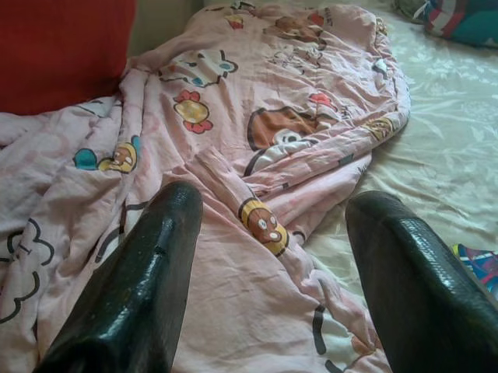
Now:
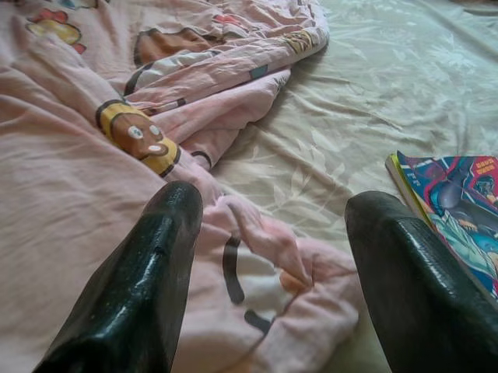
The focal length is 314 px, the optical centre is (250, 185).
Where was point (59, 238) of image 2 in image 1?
[220, 296]
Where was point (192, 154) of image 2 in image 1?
[293, 233]
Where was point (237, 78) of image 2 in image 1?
[329, 166]
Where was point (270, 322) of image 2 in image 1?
[342, 371]
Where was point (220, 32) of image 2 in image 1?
[314, 112]
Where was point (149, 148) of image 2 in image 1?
[270, 235]
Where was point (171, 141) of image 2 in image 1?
[282, 226]
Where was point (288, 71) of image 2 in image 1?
[369, 156]
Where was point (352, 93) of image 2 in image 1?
[425, 176]
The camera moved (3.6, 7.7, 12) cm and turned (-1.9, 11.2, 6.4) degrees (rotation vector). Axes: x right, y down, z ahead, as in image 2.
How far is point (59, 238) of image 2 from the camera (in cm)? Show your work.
Same point in image 1: (220, 296)
Lens distortion: small
Without the rotation = (220, 296) rotated by (1.9, -11.2, -6.4) degrees = (169, 294)
Parallax in x = 169 − 59 = 110 px
Pixels from centre = 169 − 250 = -81 px
Depth = (focal length × move right − pixels from centre × move ahead) ÷ parallax = (314 × 3.6 − (-81) × 12) ÷ 110 = (1130.4 − (-972)) ÷ 110 = 2102.4 ÷ 110 = 19.1 cm
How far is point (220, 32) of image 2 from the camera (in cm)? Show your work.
Same point in image 1: (314, 112)
Lens distortion: small
Without the rotation = (314, 112) rotated by (1.9, -11.2, -6.4) degrees = (243, 99)
Parallax in y = 99 − 32 = 67 px
Pixels from centre = 99 − 185 = -86 px
Depth = (focal length × move down − pixels from centre × move ahead) ÷ parallax = (314 × 7.7 − (-86) × 12) ÷ 67 = (2417.8 − (-1032)) ÷ 67 = 3449.8 ÷ 67 = 51.5 cm
